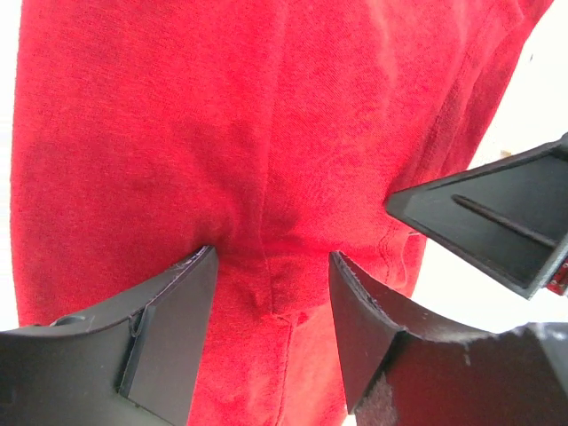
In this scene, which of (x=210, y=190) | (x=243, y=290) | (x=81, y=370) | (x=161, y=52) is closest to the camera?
(x=81, y=370)

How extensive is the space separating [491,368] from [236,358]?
15.7 centimetres

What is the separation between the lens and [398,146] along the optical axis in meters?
0.185

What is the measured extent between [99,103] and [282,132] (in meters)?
0.068

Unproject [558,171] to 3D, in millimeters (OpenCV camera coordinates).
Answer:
(113, -17, 140)

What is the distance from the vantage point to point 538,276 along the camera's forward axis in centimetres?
13.5

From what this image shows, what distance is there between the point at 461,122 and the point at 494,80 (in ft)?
0.113

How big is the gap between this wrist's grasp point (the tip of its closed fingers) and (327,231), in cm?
4.0

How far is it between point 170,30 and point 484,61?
184 mm

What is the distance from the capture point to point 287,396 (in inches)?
8.45

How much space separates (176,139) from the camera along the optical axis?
0.127 meters

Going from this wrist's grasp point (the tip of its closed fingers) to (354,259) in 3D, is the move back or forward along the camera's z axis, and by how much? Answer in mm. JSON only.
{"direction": "forward", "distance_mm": 48}

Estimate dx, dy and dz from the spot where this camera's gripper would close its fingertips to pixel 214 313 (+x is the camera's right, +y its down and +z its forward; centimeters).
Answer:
(-2.7, 3.0, 1.4)

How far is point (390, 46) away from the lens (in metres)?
0.161

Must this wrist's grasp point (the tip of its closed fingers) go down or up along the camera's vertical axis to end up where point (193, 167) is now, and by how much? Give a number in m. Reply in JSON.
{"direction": "up", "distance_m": 0.035}

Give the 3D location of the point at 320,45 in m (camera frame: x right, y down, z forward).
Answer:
(0.016, -0.068, 0.140)

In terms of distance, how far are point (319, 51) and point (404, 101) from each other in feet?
0.198

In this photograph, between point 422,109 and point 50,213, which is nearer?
point 50,213

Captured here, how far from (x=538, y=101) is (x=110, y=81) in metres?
0.307

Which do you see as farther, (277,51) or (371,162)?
(371,162)

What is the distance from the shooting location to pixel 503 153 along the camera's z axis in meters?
0.274

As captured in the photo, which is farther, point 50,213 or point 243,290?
point 243,290

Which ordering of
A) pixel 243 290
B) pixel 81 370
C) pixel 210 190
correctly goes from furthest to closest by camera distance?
pixel 243 290 → pixel 210 190 → pixel 81 370

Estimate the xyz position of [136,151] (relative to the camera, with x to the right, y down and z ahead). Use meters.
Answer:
(-0.051, -0.022, 0.123)

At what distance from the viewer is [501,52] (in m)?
0.210

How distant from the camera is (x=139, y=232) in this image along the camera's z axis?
13.4 cm

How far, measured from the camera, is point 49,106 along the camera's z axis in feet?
0.360
